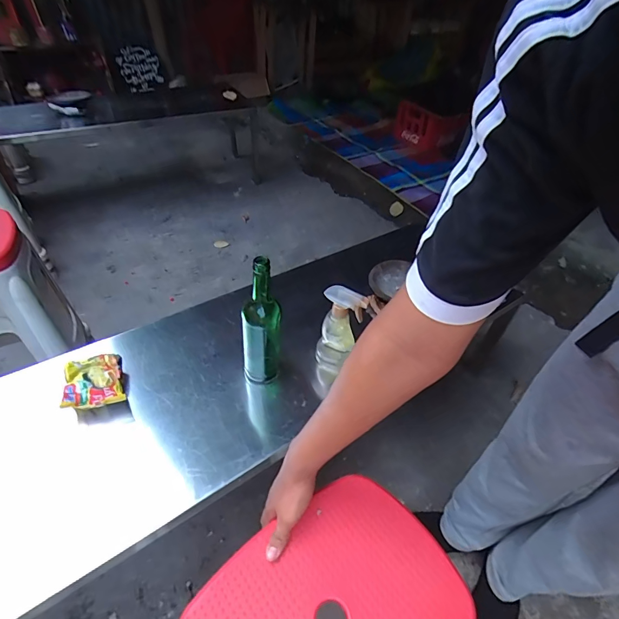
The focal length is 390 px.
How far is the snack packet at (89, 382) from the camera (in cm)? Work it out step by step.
Edge pixels: (62, 397), (127, 397)
True size ≈ 11.6 cm
Size in pixels = 127 - 62 = 65 px
Depth = focal length * true size / size in pixels = 390 * 11.6 / 65 = 69.6 cm
